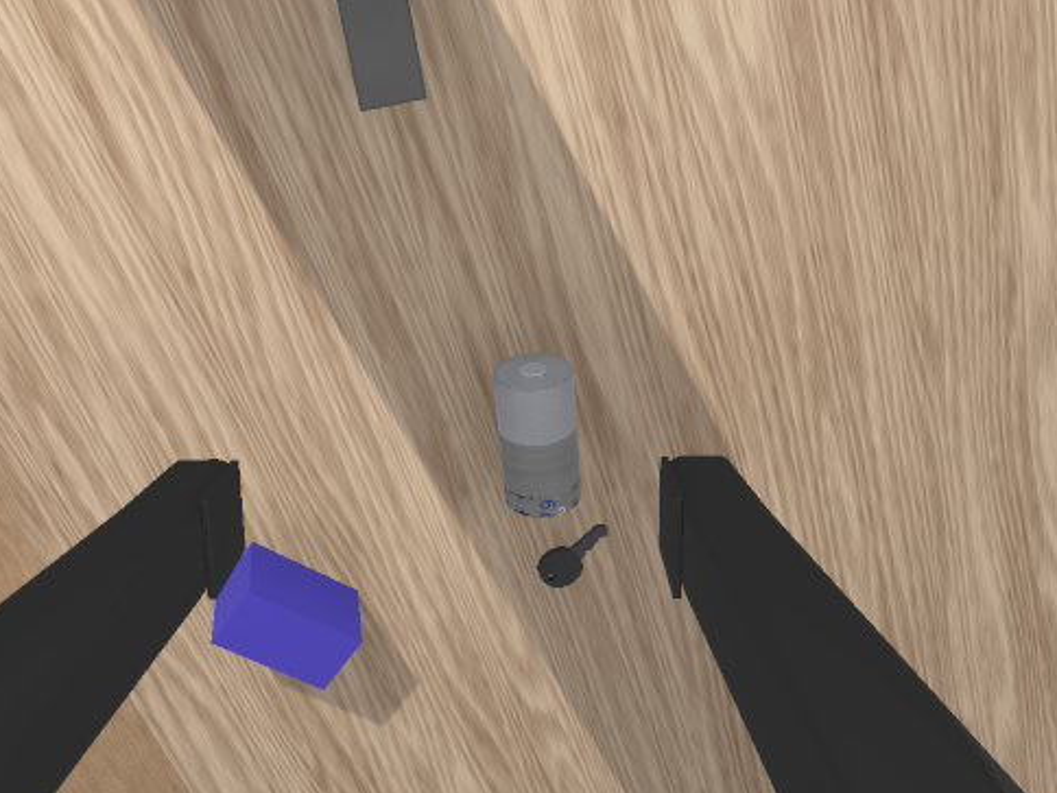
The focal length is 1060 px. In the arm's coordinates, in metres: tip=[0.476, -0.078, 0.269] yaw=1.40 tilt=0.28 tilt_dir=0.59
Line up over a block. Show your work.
Block: pixel (378, 33)
Where the gripper would land: (358, 105)
Gap right in the picture ≈ 0.009 m
Gap up in the picture ≈ 0.028 m
Picture right, in the arm's axes = (cos(yaw), sin(yaw)) = (cos(1.40), sin(1.40)) = (0.170, 0.985)
Picture up, in the arm's axes = (-sin(yaw), cos(yaw)) = (-0.985, 0.170)
Move = gap right · picture right + gap up · picture up = 0.009 · (0.170, 0.985) + 0.028 · (-0.985, 0.170) = (-0.026, 0.014) m
New position = tip + move = (0.476, -0.078) + (-0.026, 0.014) = (0.450, -0.064) m
Distance to move = √((-0.026)² + 0.014²) = 0.030 m
Lined up already (within 0.02 m)? 0.030 ≥ 0.02, so no
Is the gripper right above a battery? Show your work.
Battery: pixel (538, 433)
Where the gripper would land: (358, 105)
Gap right in the picture ≈ 0.060 m
Gap up in the picture ≈ -0.130 m
Picture right, in the arm's axes = (cos(yaw), sin(yaw)) = (cos(1.40), sin(1.40)) = (0.170, 0.985)
Picture up, in the arm's axes = (-sin(yaw), cos(yaw)) = (-0.985, 0.170)
Move = gap right · picture right + gap up · picture up = 0.060 · (0.170, 0.985) + (-0.130) · (-0.985, 0.170) = (0.138, 0.037) m
New position = tip + move = (0.476, -0.078) + (0.138, 0.037) = (0.614, -0.041) m
Distance to move = √(0.138² + 0.037²) = 0.143 m
Lined up (within 0.02 m)? 0.143 ≥ 0.02, so no
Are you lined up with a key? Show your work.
Key: pixel (568, 558)
Where the gripper would land: (358, 105)
Gap right in the picture ≈ 0.080 m
Gap up in the picture ≈ -0.217 m
Picture right, in the arm's axes = (cos(yaw), sin(yaw)) = (cos(1.40), sin(1.40)) = (0.170, 0.985)
Picture up, in the arm's axes = (-sin(yaw), cos(yaw)) = (-0.985, 0.170)
Move = gap right · picture right + gap up · picture up = 0.080 · (0.170, 0.985) + (-0.217) · (-0.985, 0.170) = (0.227, 0.042) m
New position = tip + move = (0.476, -0.078) + (0.227, 0.042) = (0.703, -0.036) m
Distance to move = √(0.227² + 0.042²) = 0.231 m
Lined up (within 0.02 m)? 0.231 ≥ 0.02, so no
